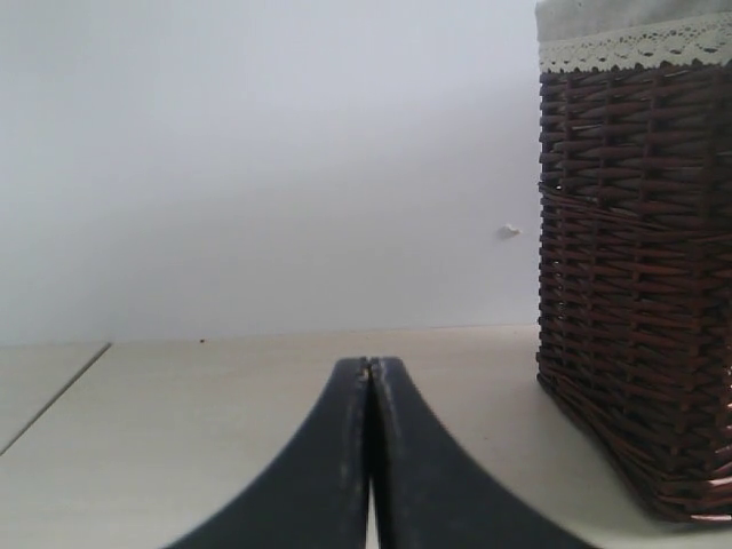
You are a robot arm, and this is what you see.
The straight-line distance between the gripper tips and the white cloth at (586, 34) is thirty-seven centimetres.
Looking down the gripper's axis, the fingertips are behind the wicker basket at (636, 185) by twenty-six centimetres.
The side of the gripper that the wicker basket is on is the right.
